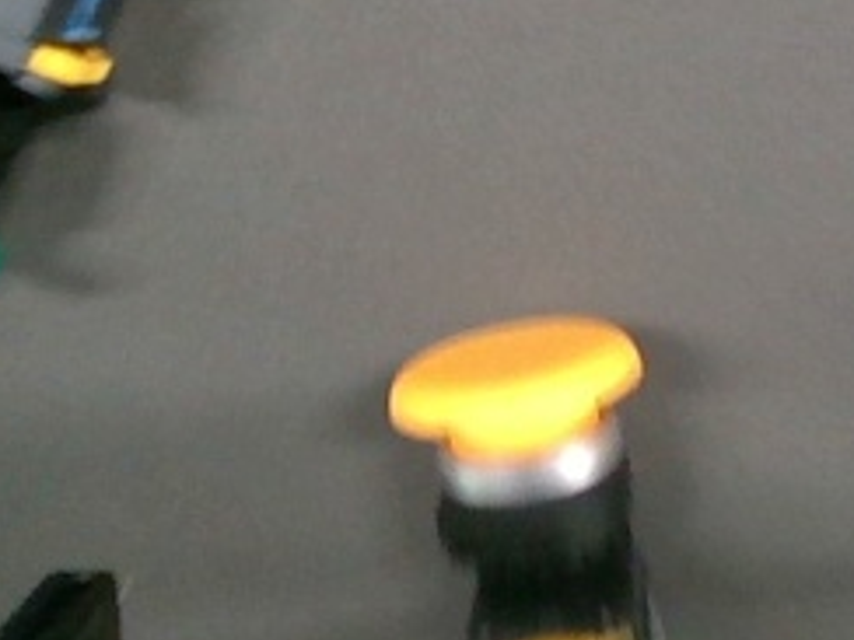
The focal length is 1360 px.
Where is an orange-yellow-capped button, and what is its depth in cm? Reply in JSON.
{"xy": [512, 389], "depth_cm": 20.1}
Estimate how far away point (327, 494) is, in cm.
23.1
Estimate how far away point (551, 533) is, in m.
0.20
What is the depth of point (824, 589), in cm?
23.2
